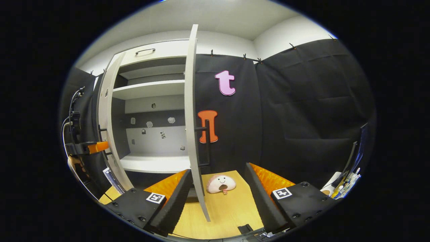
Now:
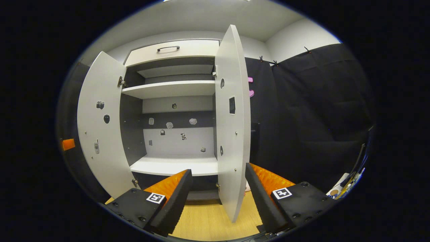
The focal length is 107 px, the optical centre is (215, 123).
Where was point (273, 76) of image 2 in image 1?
[257, 73]
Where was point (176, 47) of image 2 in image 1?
[152, 49]
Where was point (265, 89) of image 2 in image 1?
[247, 87]
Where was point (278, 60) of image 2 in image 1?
[263, 58]
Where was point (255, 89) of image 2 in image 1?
[236, 87]
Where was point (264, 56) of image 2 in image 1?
[248, 54]
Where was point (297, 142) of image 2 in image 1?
[282, 139]
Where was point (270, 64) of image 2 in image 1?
[254, 61]
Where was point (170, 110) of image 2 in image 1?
[150, 109]
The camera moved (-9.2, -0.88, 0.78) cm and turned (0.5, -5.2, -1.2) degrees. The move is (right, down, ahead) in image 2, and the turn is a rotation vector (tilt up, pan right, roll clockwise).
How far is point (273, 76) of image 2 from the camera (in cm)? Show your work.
In image 1: (257, 73)
Lens distortion: too large to triangulate
Depth ≈ 109.0 cm
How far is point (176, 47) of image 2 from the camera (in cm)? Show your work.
In image 1: (152, 49)
Lens distortion: too large to triangulate
Depth ≈ 38.9 cm
